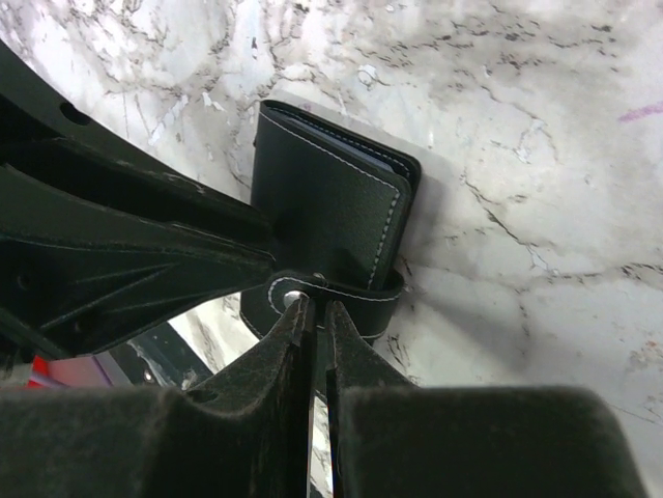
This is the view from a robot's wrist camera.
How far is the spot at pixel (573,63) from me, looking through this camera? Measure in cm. 11 cm
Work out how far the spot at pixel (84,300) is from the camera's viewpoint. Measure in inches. 6 in
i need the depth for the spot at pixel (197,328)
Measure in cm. 30 cm
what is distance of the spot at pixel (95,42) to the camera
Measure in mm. 287 mm
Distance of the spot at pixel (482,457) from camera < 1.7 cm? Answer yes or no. no
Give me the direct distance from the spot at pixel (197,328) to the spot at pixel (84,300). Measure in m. 0.15 m
